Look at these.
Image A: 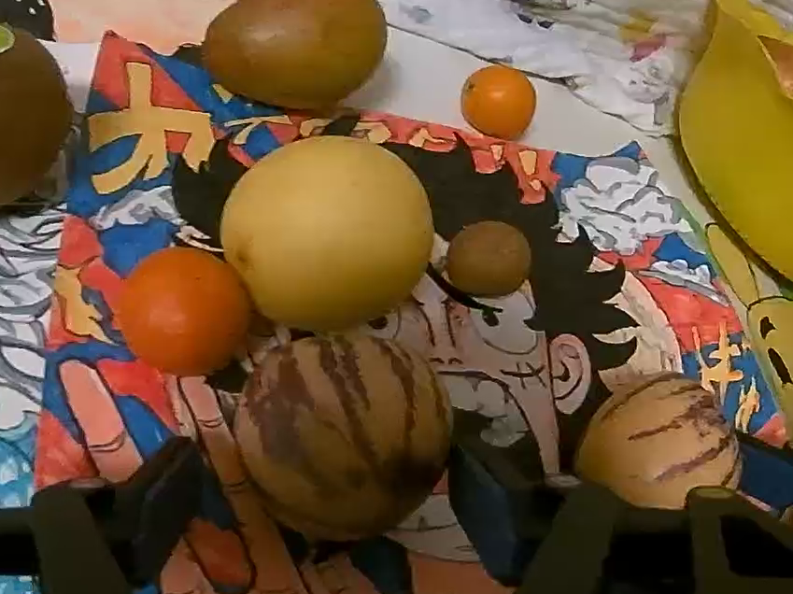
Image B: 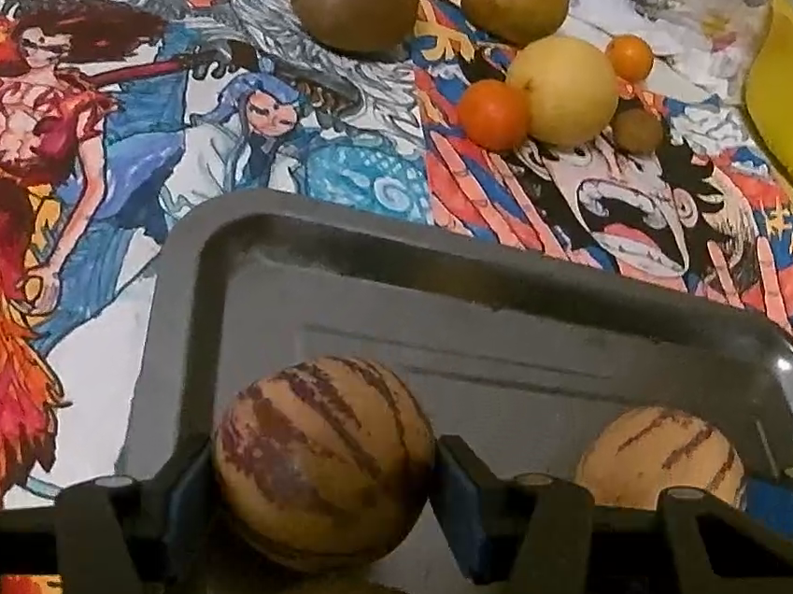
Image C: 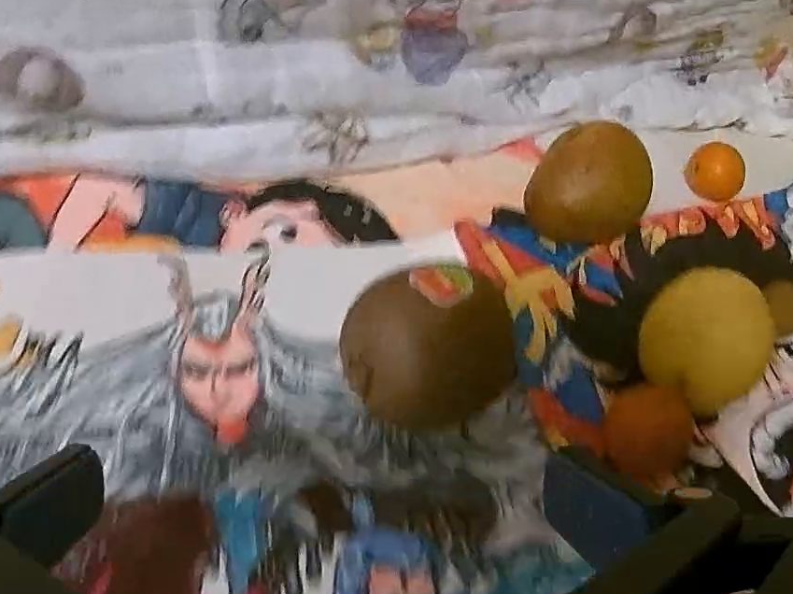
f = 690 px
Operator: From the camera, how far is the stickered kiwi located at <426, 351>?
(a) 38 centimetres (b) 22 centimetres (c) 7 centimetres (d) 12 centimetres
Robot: b
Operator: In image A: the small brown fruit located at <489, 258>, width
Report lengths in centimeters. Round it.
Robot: 3 centimetres.
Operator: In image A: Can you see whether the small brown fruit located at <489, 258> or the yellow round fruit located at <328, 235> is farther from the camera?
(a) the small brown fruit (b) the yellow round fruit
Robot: a
